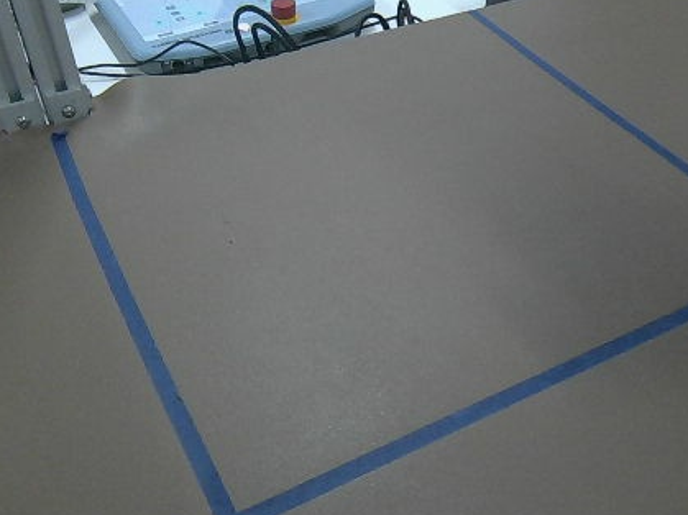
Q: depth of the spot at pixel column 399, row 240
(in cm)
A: 49.6 centimetres
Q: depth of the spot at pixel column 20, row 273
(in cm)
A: 47.9 centimetres
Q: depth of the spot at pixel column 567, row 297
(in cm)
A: 45.6 centimetres
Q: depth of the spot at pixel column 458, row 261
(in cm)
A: 48.1 centimetres
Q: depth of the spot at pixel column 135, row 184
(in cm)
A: 54.3 centimetres
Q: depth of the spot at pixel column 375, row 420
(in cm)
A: 39.3 centimetres
